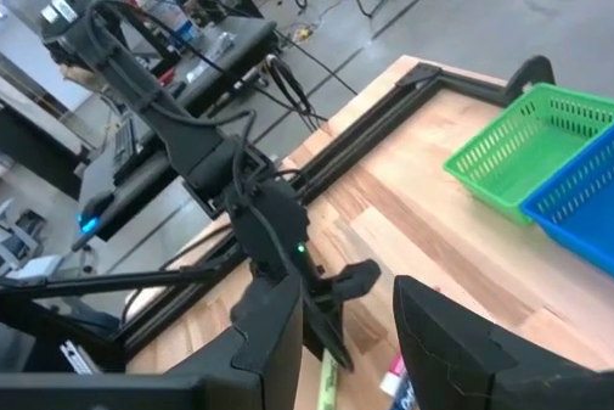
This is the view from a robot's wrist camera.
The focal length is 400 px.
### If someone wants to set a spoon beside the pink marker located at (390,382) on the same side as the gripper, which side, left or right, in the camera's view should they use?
left

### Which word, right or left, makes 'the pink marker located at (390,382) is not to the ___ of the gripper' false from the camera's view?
right

